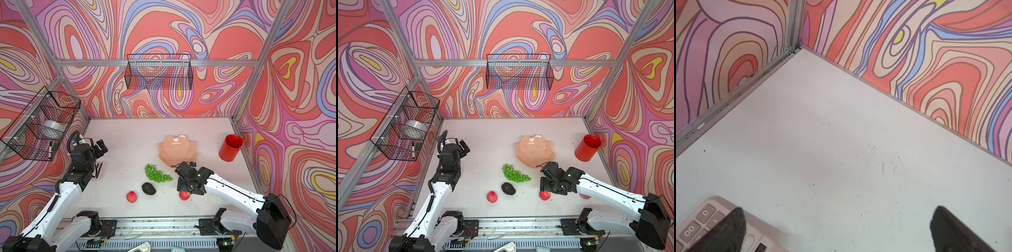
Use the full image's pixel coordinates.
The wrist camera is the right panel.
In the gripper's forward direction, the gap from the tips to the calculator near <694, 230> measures eight centimetres.
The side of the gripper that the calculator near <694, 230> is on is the left.
